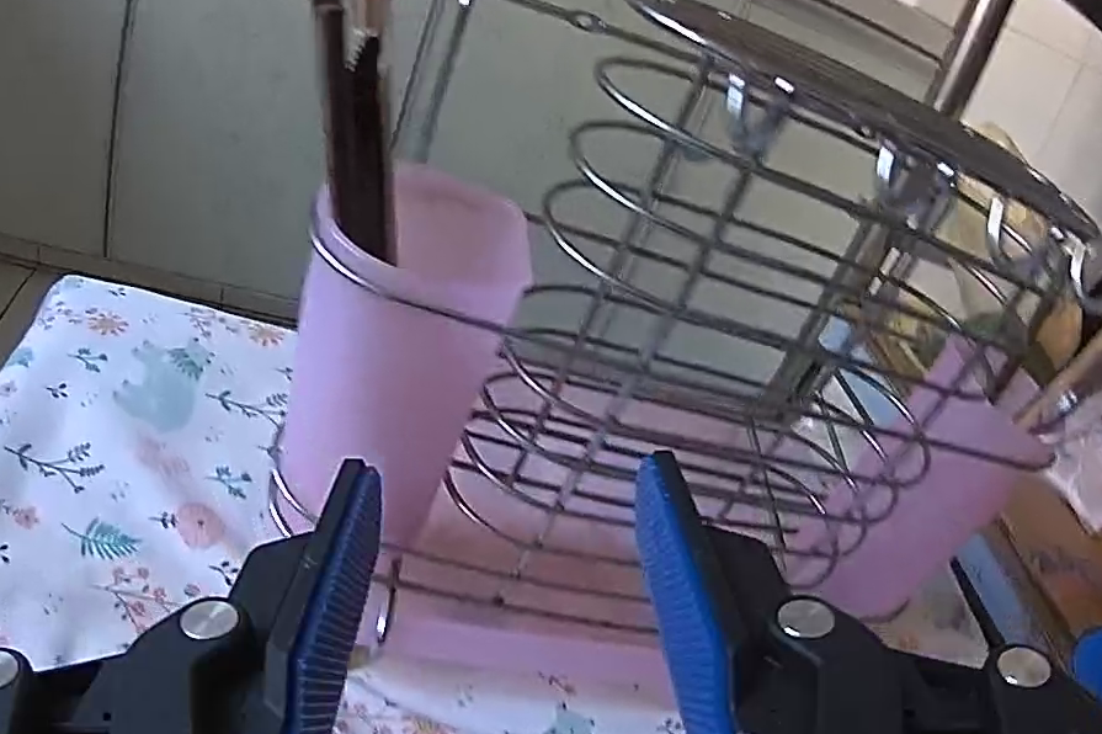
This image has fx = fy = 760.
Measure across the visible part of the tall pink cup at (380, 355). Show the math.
Actual size ≈ 9.1 cm
Edge pixels: (340, 464), (447, 176)
Size in pixels = √((447 - 340)² + (464 - 176)²) = 307 px
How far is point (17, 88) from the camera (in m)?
0.874
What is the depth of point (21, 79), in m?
0.869
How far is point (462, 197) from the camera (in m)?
0.225
